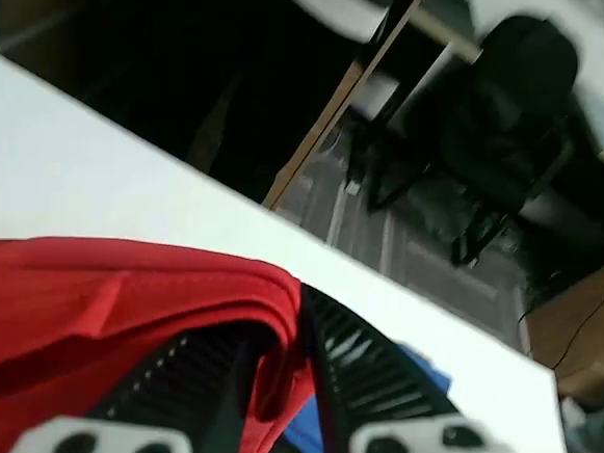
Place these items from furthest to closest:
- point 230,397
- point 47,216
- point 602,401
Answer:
1. point 602,401
2. point 47,216
3. point 230,397

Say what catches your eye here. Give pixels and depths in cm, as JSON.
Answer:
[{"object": "dark chair", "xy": [509, 113], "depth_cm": 191.4}]

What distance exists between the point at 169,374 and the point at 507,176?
204.6 centimetres

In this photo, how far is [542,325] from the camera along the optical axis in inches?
77.54

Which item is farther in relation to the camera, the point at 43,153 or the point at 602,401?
the point at 602,401

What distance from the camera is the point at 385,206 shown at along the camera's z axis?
1895 mm

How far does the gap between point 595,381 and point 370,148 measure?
4.350 feet

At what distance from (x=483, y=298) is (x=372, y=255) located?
543mm

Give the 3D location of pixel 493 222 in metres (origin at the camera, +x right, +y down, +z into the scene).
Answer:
(0.855, -0.016, 2.081)

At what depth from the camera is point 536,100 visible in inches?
74.68

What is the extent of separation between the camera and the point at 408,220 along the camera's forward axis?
1.991 meters

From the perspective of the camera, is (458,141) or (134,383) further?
(458,141)

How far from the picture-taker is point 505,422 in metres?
0.534

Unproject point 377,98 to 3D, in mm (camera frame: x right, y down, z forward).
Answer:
(355, -600, 2185)

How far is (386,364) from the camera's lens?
98 millimetres

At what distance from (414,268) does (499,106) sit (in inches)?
29.46

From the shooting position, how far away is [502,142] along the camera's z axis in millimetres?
1971

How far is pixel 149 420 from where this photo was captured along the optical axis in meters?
0.082
